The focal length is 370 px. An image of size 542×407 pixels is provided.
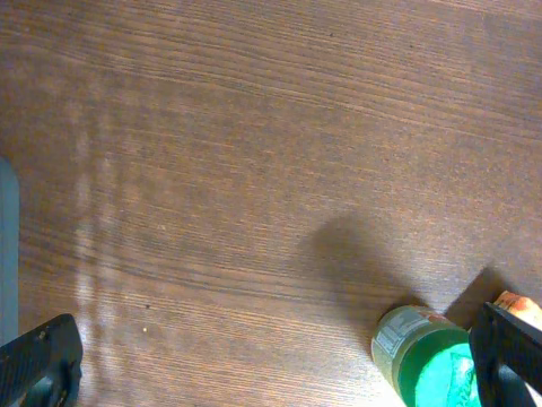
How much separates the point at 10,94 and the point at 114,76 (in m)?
0.084

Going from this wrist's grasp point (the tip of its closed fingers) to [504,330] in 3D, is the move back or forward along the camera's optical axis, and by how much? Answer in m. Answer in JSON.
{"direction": "back", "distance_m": 0.018}

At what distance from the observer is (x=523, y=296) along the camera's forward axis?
291mm

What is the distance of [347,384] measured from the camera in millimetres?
306

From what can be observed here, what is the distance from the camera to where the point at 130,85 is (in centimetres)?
29.6

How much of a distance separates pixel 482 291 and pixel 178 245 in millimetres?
259

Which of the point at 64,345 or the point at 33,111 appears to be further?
the point at 33,111

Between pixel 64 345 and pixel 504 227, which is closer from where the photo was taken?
pixel 64 345

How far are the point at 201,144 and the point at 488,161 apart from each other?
0.795ft

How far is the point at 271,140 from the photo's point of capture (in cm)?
30.2

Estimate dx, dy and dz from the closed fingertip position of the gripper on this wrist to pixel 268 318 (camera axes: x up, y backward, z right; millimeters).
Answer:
(-61, -207, 0)

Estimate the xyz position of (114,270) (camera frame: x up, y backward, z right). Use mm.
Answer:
(-55, -296, -127)

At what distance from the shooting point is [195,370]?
299mm

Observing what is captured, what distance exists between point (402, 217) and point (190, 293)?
0.187m

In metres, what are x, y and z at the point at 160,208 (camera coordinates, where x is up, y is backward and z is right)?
(-0.004, -0.297, -0.090)

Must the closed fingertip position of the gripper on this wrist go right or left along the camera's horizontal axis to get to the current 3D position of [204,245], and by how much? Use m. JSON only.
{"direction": "left", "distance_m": 0.052}

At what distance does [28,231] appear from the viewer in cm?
29.1

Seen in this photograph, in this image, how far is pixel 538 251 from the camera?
1.031 feet

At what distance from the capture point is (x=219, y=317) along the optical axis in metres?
0.300

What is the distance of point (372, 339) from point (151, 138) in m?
0.247

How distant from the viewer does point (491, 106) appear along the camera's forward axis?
0.312m

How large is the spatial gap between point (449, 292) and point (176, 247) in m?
0.232

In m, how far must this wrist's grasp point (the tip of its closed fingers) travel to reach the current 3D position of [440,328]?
0.197

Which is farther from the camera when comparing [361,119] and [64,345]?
[361,119]

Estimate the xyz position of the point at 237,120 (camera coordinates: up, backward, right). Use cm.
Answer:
(6.8, -30.0, -2.7)
